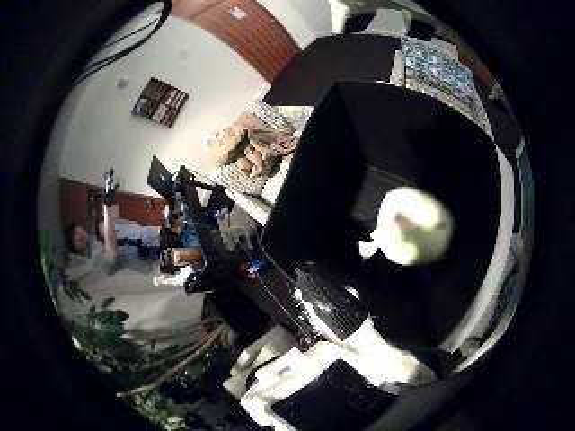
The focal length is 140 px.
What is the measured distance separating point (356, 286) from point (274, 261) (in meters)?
0.135

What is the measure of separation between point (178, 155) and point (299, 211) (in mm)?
2322

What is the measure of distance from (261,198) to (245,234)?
0.318 metres

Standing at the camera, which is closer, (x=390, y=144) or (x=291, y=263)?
(x=291, y=263)

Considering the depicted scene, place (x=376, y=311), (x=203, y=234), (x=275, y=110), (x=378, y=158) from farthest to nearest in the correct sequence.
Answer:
(x=275, y=110) > (x=203, y=234) > (x=378, y=158) > (x=376, y=311)

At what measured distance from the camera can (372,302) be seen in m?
0.139

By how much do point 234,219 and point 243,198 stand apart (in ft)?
1.378

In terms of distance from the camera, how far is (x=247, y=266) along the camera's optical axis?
1130mm

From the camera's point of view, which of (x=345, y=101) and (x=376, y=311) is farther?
(x=345, y=101)

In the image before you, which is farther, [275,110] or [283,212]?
[275,110]

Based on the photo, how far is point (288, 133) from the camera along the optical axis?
3.008 ft

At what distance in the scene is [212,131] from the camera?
182.4 cm

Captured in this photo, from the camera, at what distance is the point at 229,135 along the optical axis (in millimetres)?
704

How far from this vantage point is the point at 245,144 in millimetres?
750

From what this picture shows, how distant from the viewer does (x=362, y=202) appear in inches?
14.40

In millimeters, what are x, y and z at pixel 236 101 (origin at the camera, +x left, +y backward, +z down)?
(824, -1786, -1875)

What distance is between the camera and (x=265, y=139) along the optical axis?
0.788 meters

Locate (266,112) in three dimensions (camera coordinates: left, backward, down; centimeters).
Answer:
(12.7, -79.9, -69.7)

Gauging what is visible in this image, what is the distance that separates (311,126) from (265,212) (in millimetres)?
643

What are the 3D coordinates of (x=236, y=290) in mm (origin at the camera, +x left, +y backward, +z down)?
(611, -1490, 978)

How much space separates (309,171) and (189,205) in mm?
866

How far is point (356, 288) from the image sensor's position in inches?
6.72

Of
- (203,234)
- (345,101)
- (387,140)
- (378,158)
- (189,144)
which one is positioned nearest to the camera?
(345,101)
